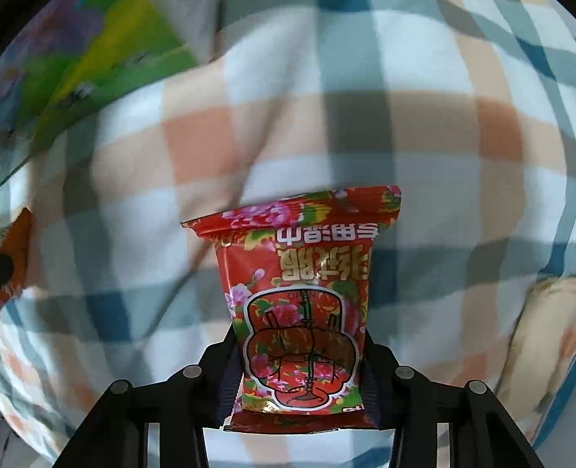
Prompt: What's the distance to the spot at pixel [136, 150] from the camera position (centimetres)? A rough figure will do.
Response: 10 centimetres or so.

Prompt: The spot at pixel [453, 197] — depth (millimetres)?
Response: Roughly 96 millimetres from the viewpoint.

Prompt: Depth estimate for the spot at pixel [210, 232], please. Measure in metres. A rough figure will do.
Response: 0.09 metres from the camera.

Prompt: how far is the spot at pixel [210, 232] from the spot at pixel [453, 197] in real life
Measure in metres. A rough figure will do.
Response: roughly 0.10 metres

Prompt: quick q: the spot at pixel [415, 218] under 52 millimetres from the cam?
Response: no

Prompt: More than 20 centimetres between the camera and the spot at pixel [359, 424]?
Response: no

